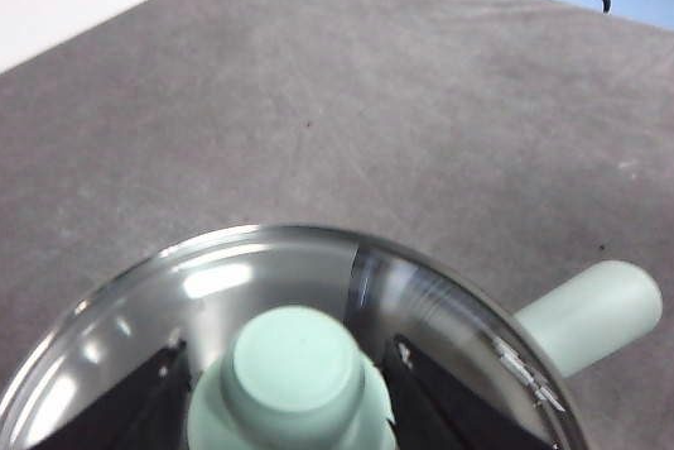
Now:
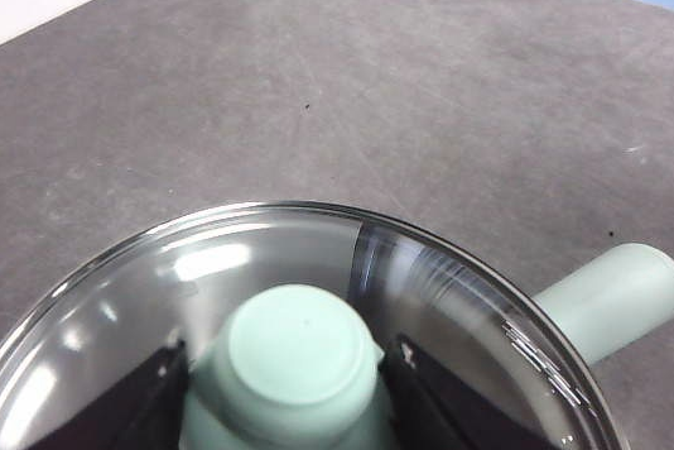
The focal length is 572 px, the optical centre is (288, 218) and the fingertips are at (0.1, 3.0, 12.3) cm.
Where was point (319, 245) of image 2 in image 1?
[318, 266]
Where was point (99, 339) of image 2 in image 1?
[114, 351]
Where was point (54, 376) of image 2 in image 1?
[74, 386]
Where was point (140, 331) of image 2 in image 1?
[150, 342]
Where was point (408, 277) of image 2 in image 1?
[402, 295]
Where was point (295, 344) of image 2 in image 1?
[292, 360]
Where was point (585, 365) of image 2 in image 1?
[561, 379]
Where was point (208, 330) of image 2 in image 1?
[215, 342]
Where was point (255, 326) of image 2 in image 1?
[257, 344]
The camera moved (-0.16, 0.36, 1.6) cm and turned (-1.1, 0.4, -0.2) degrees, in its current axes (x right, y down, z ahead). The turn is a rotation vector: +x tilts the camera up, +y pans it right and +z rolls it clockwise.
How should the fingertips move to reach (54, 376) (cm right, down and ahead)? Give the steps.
Match in image 1: (74, 386)
Lens distortion: small
With the camera's turn undone = (74, 386) rotated by (1.1, -0.4, 0.2) degrees = (70, 374)
Shift in x = 70 - 54 = 16 px
Pixels from centre = 70 - 288 = -218 px
Depth = (focal length · move right - pixels from centre · move ahead) / shift = (572 · (-0.16) - (-218) · 1.6) / 16 = (-91.52 - (-348.8)) / 16 = 257.28 / 16 = 16.1 cm
Right of the camera = (x - centre x) · depth / focal length = (54 - 288) · 16.1 / 572 = -6.6 cm
Down from the camera = (y - centre y) · depth / focal length = (376 - 218) · 16.1 / 572 = 4.4 cm
From the fingertips = (right, down, depth) - fingertips = (-6.6, 4.4, 16.1) - (0.1, 3.0, 12.3) = (-6.7, 1.4, 3.8) cm
Is that point where the fingertips would close? no
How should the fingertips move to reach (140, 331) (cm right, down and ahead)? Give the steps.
Match in image 1: (150, 342)
Lens distortion: small
With the camera's turn undone = (150, 342) rotated by (1.1, -0.4, 0.2) degrees = (146, 330)
Shift in x = 146 - 140 = 6 px, too small to triangulate
Estimated depth ≈ 16.9 cm
Right of the camera = (x - centre x) · depth / focal length = (140 - 288) · 16.9 / 572 = -4.4 cm
Down from the camera = (y - centre y) · depth / focal length = (331 - 218) · 16.9 / 572 = 3.3 cm
From the fingertips = (right, down, depth) - fingertips = (-4.4, 3.3, 16.9) - (0.1, 3.0, 12.3) = (-4.5, 0.3, 4.6) cm
Is that point where the fingertips would close? no
